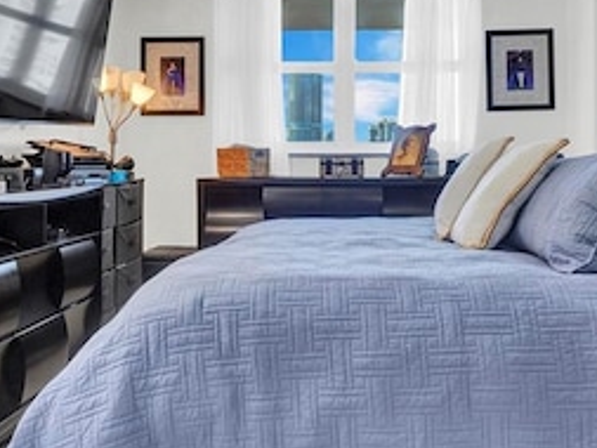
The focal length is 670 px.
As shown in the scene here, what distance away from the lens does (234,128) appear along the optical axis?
471 centimetres

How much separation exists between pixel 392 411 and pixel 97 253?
6.98 ft

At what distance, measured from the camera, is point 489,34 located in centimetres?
449

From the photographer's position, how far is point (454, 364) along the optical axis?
142 cm

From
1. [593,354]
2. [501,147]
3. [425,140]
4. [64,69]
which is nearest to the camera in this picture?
[593,354]

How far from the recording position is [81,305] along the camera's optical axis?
3082 mm

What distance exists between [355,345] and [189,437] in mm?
389

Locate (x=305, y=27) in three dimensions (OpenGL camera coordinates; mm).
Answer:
(57, 1435, -4740)

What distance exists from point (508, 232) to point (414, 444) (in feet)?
2.99

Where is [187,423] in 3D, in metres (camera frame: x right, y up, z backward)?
(-0.22, -0.40, -1.44)

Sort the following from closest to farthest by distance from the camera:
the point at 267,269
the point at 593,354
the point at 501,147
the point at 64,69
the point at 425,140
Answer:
the point at 593,354 < the point at 267,269 < the point at 501,147 < the point at 64,69 < the point at 425,140

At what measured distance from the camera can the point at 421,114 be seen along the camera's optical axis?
4522mm

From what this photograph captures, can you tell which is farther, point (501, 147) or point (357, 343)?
point (501, 147)

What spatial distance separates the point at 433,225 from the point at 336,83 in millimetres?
2222

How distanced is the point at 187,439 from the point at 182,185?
3.59 metres

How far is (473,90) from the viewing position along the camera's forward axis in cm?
445

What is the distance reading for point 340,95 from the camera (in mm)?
4745

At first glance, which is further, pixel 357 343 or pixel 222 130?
pixel 222 130

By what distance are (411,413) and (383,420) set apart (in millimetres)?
61

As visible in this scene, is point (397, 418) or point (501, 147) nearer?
point (397, 418)

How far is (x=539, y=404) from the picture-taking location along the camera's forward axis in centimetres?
139

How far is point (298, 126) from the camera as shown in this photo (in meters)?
4.83

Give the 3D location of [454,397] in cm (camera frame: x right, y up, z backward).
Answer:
(33, -35, -141)
